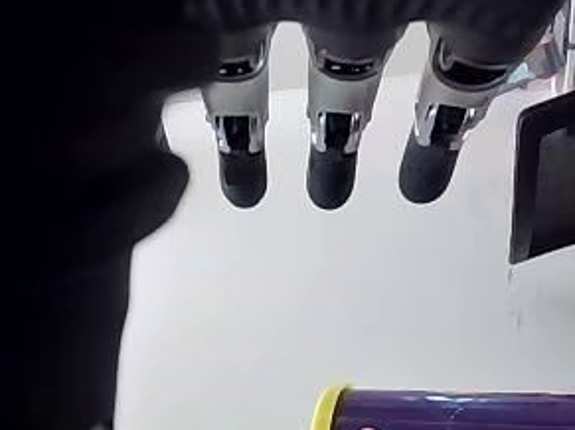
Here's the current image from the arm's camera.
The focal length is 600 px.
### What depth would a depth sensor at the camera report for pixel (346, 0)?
9.3 centimetres

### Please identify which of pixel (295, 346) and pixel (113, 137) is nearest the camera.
pixel (113, 137)

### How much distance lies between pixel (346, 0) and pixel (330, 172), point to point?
14.3 centimetres

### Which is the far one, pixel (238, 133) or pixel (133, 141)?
pixel (238, 133)

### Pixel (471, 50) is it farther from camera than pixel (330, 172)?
nope

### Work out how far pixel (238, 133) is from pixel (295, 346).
70.0 centimetres

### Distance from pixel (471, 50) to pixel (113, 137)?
8.4 centimetres

